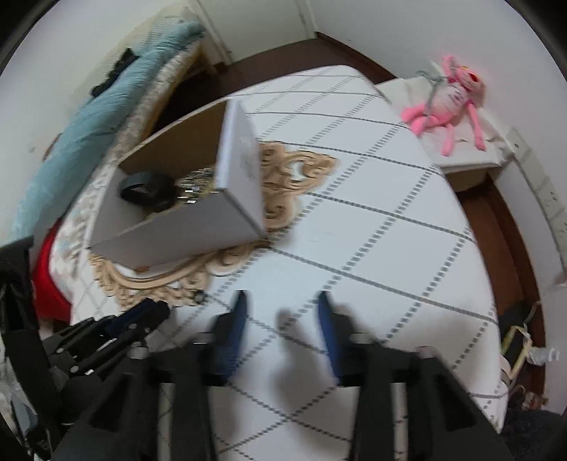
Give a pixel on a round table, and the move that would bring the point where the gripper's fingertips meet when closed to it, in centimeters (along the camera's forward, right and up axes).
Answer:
(372, 231), offset (2.7, 6.8, 4.4)

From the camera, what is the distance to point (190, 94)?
1.486m

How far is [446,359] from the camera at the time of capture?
10.2cm

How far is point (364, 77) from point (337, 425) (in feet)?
1.344

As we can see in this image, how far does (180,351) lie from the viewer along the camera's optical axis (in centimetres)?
7.2

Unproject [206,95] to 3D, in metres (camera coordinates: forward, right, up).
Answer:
(1.353, -0.588, 1.135)

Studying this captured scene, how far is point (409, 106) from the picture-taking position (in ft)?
1.647

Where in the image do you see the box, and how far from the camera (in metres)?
(184, 213), 0.132 metres

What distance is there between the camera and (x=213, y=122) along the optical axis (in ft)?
0.625

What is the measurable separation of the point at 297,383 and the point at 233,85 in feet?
5.693

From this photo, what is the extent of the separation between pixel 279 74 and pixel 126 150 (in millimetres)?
1190

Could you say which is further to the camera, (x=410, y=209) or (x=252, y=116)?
(x=252, y=116)

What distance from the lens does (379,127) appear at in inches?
7.61

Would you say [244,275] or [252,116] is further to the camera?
[252,116]

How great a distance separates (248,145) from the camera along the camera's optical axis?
0.177 metres

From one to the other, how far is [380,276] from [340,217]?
0.183 feet

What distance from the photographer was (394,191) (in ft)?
0.532

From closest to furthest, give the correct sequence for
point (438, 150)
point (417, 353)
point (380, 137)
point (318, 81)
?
point (417, 353)
point (380, 137)
point (318, 81)
point (438, 150)

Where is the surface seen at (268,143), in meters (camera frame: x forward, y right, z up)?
(0.227, -0.015, 0.109)
